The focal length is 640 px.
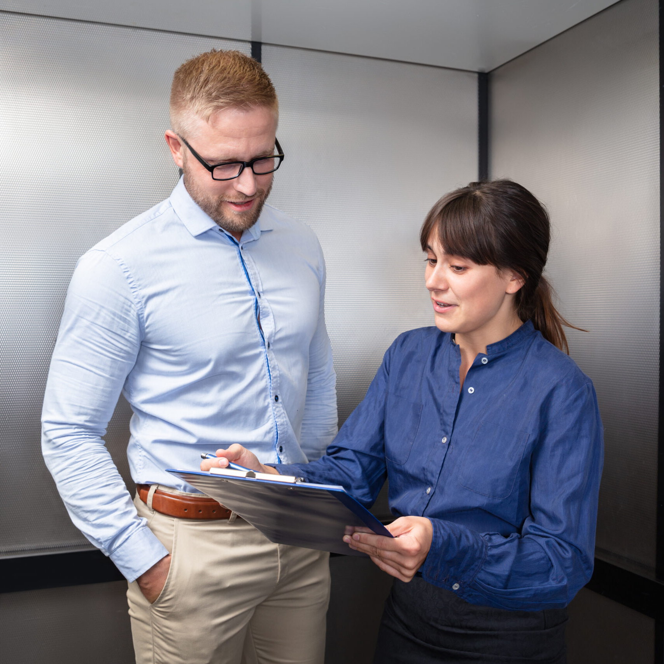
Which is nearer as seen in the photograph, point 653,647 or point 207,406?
point 207,406

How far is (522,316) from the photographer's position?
1386mm

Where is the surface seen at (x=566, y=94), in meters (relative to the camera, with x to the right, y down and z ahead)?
(0.77, -0.78, 2.10)

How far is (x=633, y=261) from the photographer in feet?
6.07

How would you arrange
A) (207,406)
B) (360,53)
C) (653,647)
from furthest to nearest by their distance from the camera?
1. (360,53)
2. (653,647)
3. (207,406)

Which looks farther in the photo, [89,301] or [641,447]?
[641,447]

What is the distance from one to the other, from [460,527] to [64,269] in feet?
4.81

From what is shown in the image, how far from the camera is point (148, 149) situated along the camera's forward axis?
2064 millimetres

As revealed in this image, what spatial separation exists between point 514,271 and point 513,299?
77mm

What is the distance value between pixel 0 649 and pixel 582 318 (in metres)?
2.12

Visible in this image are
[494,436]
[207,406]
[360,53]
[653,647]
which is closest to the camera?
[494,436]

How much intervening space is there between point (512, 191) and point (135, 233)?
83 cm

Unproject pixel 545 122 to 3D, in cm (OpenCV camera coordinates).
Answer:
(74, -72, 220)

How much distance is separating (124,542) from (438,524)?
2.31ft

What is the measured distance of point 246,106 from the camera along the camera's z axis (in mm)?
1388

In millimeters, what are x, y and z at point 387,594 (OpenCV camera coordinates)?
(207, 985, 2396)

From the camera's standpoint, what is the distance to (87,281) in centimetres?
137

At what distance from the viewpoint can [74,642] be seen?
209cm

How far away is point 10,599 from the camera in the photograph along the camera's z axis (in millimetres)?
2014

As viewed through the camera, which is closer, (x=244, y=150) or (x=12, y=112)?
(x=244, y=150)

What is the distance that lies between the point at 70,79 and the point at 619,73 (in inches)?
65.1

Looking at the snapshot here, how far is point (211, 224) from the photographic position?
152cm

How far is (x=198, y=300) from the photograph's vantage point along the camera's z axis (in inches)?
58.0
